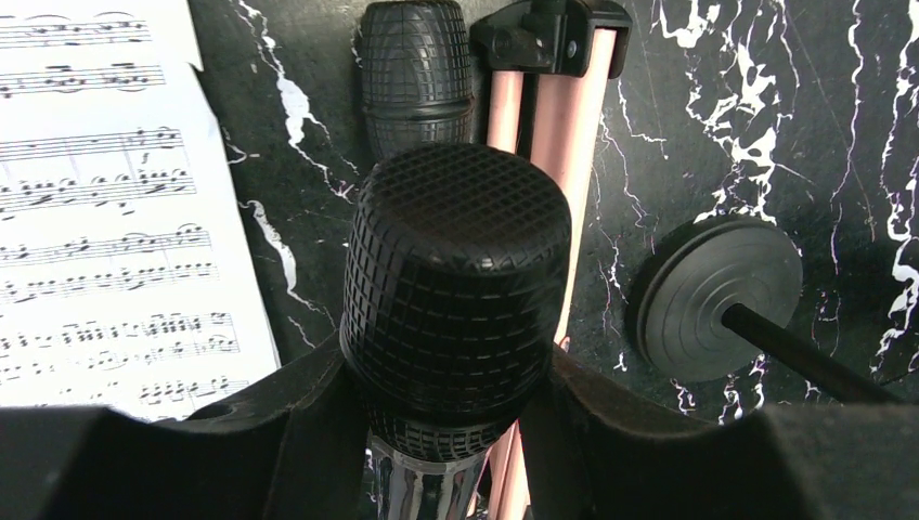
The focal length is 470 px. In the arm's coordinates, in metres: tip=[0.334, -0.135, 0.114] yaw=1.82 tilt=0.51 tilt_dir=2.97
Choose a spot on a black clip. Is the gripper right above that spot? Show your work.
Black clip: at (534, 35)
Spot straight below the gripper: (443, 320)
Error right in the image ≈ 0.046 m
Error up in the image ≈ 0.085 m
Image right, in the arm's axes = (cos(yaw), sin(yaw)) = (cos(1.82), sin(1.82)) = (-0.247, 0.969)
Image up, in the arm's axes = (-sin(yaw), cos(yaw)) = (-0.969, -0.247)
Move = error right × image right + error up × image up = 0.046 × (-0.247, 0.969) + 0.085 × (-0.969, -0.247) = (-0.094, 0.024) m
New position = tip + move = (0.334, -0.135) + (-0.094, 0.024) = (0.240, -0.111) m
Length of the move = √((-0.094)² + 0.024²) = 0.097 m
Lined up (within 0.02 m)? 0.097 ≥ 0.02, so no
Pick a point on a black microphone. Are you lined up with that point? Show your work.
Black microphone: at (461, 243)
Spot straight below the gripper: (443, 320)
Error right in the image ≈ -0.008 m (measured in the arm's xy plane; from this camera angle, the point appears right of the landing spot)
Error up in the image ≈ 0.049 m
Image right, in the arm's axes = (cos(yaw), sin(yaw)) = (cos(1.82), sin(1.82)) = (-0.247, 0.969)
Image up, in the arm's axes = (-sin(yaw), cos(yaw)) = (-0.969, -0.247)
Move = error right × image right + error up × image up = -0.008 × (-0.247, 0.969) + 0.049 × (-0.969, -0.247) = (-0.046, -0.020) m
New position = tip + move = (0.334, -0.135) + (-0.046, -0.020) = (0.288, -0.155) m
Length of the move = √((-0.046)² + (-0.020)²) = 0.050 m
Lined up (within 0.02 m)? 0.050 ≥ 0.02, so no
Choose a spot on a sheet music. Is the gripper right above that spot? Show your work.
Sheet music: at (136, 333)
Spot straight below the gripper: (443, 320)
Error right in the image ≈ -0.132 m
Error up in the image ≈ -0.045 m
Image right, in the arm's axes = (cos(yaw), sin(yaw)) = (cos(1.82), sin(1.82)) = (-0.247, 0.969)
Image up, in the arm's axes = (-sin(yaw), cos(yaw)) = (-0.969, -0.247)
Move = error right × image right + error up × image up = -0.132 × (-0.247, 0.969) + (-0.045) × (-0.969, -0.247) = (0.076, -0.117) m
New position = tip + move = (0.334, -0.135) + (0.076, -0.117) = (0.410, -0.252) m
Length of the move = √(0.076² + (-0.117)²) = 0.140 m
Lined up (within 0.02 m)? 0.140 ≥ 0.02, so no
